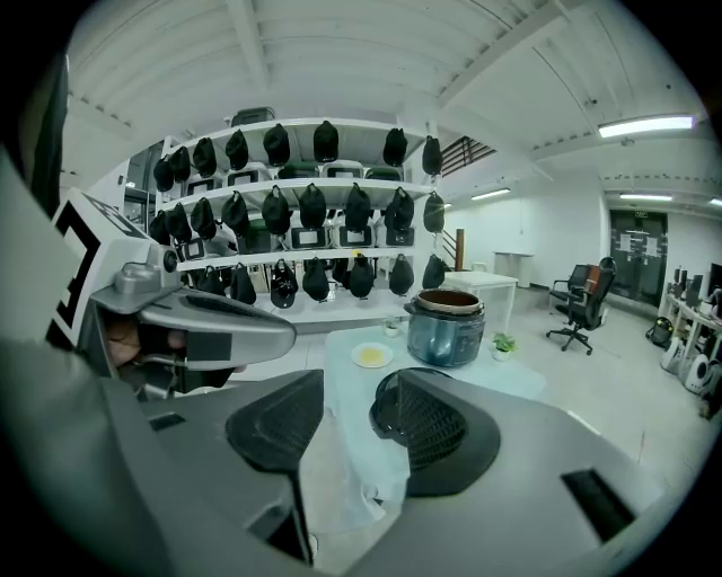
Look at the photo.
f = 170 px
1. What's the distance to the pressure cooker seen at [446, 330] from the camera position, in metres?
Approximately 0.449 metres
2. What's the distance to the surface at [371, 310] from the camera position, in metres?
Approximately 1.141 metres
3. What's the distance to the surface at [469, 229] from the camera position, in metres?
Approximately 4.202 metres
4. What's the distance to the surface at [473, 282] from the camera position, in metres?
Approximately 1.350 metres
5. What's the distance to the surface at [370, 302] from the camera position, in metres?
Approximately 1.298 metres
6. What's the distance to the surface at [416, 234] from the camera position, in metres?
Approximately 1.288 metres
